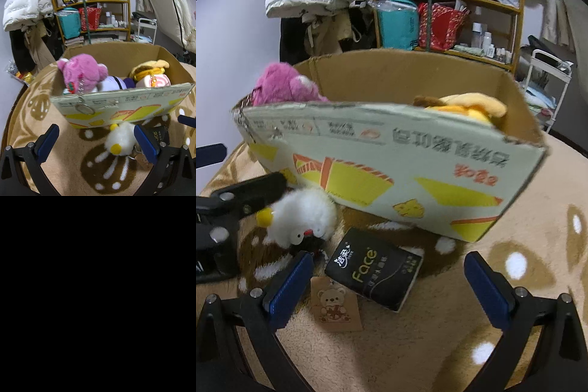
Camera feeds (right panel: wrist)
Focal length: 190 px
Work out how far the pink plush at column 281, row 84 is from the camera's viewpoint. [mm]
Seen from the camera, the pink plush at column 281, row 84 lies at a depth of 114 mm.
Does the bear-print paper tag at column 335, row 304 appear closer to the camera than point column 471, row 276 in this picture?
no
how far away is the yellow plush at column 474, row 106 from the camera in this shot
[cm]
From the viewpoint of this photo, the yellow plush at column 474, row 106 is 13.3 cm away.
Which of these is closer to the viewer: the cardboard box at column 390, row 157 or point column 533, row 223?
Out of the cardboard box at column 390, row 157 and point column 533, row 223, closest to the camera is the cardboard box at column 390, row 157.
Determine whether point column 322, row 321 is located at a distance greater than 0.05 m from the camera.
yes
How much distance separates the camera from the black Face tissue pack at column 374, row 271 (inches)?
The black Face tissue pack at column 374, row 271 appears at a camera distance of 4.9 in.
